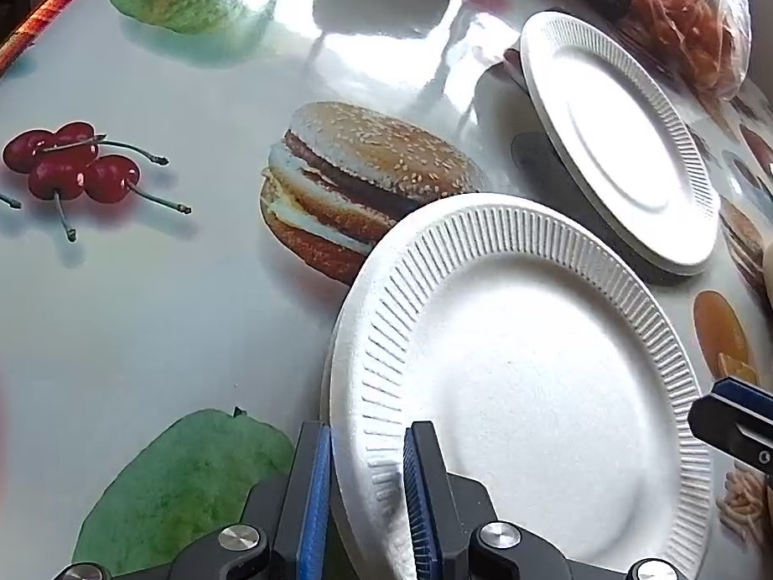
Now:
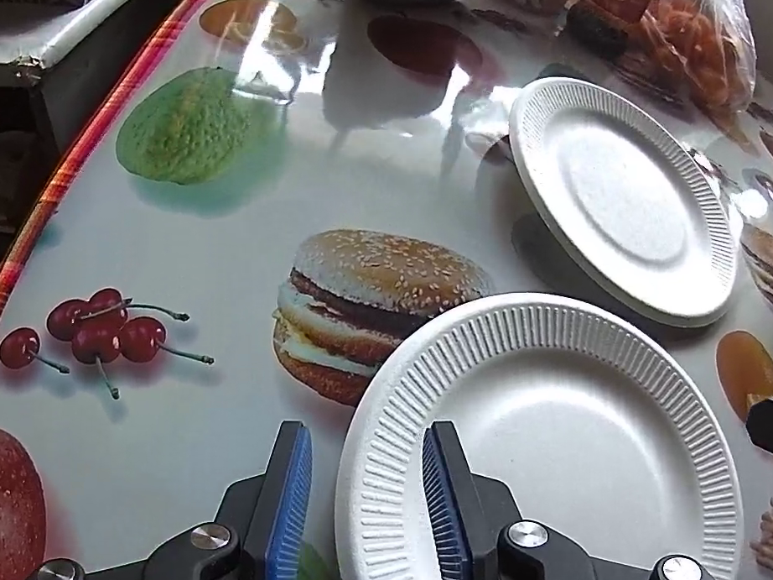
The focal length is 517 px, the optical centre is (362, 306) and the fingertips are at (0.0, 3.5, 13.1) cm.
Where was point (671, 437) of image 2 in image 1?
[652, 376]
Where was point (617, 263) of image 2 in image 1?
[611, 195]
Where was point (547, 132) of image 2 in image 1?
[553, 60]
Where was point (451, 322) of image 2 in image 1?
[447, 213]
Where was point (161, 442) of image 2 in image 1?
[119, 296]
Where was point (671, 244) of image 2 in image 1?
[659, 195]
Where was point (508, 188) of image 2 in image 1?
[509, 105]
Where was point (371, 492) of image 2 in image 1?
[369, 397]
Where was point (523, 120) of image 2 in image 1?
[533, 43]
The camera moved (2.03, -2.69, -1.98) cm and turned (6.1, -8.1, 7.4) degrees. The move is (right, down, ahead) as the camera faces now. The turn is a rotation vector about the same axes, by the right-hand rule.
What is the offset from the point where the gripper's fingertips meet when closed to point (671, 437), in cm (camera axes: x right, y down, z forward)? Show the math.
In image 1: (652, 376)
Lens distortion: too large to triangulate
Depth by eye ≈ 19.4 cm
Right of the camera ≈ 13.7 cm
Down from the camera ≈ 5.8 cm
Offset = (right, down, depth) - fingertips = (13.7, 5.8, 19.4) - (0.0, 3.5, 13.1) = (13.7, 2.3, 6.3) cm
If I closed now, would that point be between the fingertips? no
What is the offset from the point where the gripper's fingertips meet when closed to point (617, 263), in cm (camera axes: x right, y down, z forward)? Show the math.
In image 1: (611, 195)
Lens distortion: noticeable, but triangulation still works here
Corrected for the turn = (611, 195) rotated by (-6.1, 8.1, -7.4) degrees = (687, 207)
Disparity in x = 687 - 617 = 70 px
Pixels from centre = 687 - 362 = 325 px
Depth = (focal length * move right - pixels from centre * move ahead) / disparity = (517 * 2.03 - 325 * (-1.98)) / 70 = (1049.51 - (-643.5)) / 70 = 1693.01 / 70 = 24.2 cm
Right of the camera ≈ 13.2 cm
Down from the camera ≈ -2.2 cm
Offset = (right, down, depth) - fingertips = (13.2, -2.2, 24.2) - (0.0, 3.5, 13.1) = (13.2, -5.7, 11.1) cm
If I closed now, would that point be between the fingertips? no
